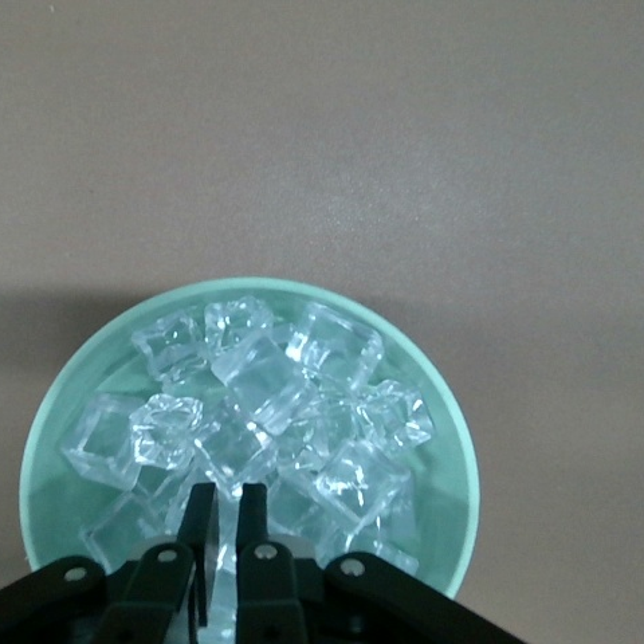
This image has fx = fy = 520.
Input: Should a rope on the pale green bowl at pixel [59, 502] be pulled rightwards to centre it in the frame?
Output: Yes
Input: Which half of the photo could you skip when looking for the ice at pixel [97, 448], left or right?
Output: Right
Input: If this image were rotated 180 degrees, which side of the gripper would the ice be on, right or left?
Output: Right
